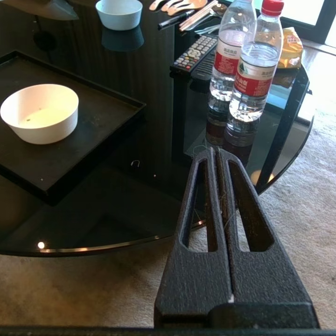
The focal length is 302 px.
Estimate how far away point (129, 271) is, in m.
0.791
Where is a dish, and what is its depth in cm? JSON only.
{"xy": [39, 113], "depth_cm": 52.6}
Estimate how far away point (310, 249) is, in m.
0.911
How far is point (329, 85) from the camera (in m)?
1.518
